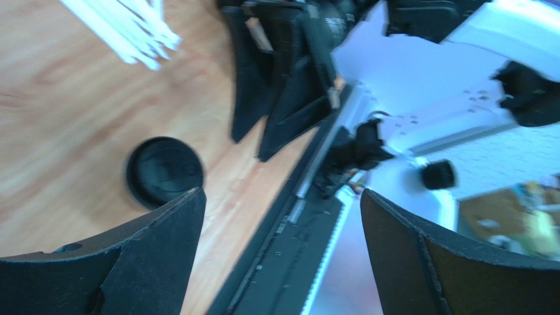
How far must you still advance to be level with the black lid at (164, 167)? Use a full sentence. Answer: The black lid at (164, 167) lies ahead of the gripper tips, along the gripper axis, by 10.8 cm.
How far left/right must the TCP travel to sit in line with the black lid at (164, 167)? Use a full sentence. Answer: The arm's lateral step to align the jaws with the black lid at (164, 167) is 13.0 cm to the left.
